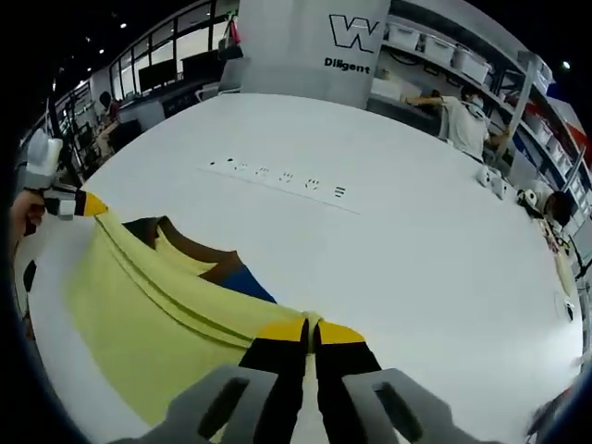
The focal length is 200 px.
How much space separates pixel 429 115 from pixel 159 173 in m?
1.935

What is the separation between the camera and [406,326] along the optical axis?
0.546 ft

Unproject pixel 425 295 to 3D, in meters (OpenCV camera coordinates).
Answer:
(0.138, 0.075, 0.189)

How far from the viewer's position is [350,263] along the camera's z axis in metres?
0.210

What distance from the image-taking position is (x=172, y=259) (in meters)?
0.183

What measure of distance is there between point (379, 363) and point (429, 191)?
323mm

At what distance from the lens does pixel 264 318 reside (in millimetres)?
129

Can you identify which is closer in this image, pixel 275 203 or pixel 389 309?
pixel 389 309

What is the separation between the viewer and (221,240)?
21.2 centimetres

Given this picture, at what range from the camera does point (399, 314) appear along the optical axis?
17.5cm

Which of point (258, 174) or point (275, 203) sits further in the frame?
point (258, 174)

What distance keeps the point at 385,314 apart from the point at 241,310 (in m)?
0.137

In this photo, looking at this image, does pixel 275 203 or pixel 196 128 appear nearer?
pixel 275 203

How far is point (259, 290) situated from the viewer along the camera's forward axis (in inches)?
6.87

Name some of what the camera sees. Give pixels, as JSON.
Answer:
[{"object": "shirt", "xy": [148, 314]}, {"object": "person", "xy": [462, 120]}]

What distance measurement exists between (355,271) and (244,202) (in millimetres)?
169

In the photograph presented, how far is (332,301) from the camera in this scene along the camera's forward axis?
0.594 ft

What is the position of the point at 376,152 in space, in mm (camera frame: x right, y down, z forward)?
(157, -181, 397)
